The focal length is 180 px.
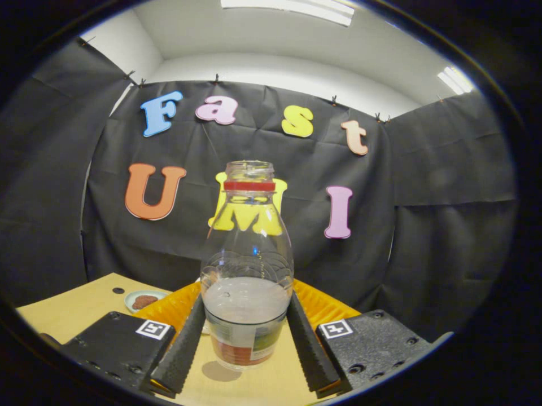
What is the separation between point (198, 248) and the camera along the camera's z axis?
2.492ft

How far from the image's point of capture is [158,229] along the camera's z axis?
29.17 inches

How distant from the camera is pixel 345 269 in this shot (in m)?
0.875

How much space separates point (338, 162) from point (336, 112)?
46.0 centimetres

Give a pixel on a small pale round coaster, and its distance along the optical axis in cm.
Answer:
(144, 300), 47.6 cm

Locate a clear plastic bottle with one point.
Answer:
(247,265)

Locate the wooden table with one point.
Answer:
[77, 307]

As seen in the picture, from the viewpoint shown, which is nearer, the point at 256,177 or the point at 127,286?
the point at 256,177

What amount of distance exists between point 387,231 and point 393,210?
16.1 cm

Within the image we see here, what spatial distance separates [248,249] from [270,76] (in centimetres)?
148.7

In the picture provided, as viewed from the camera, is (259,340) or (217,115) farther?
(217,115)

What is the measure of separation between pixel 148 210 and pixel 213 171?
0.388 metres

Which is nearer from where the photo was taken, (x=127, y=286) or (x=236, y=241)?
(x=236, y=241)

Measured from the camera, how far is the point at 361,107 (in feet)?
3.768

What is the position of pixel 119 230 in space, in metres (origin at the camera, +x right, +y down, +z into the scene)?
(-0.756, 0.154, 0.697)

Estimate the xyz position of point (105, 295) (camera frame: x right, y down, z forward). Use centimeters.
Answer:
(-62.4, 41.6, 40.2)

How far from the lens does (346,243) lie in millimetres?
894

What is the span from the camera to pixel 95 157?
68.9 cm

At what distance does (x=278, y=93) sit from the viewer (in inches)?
39.53

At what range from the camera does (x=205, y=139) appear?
34.08 inches
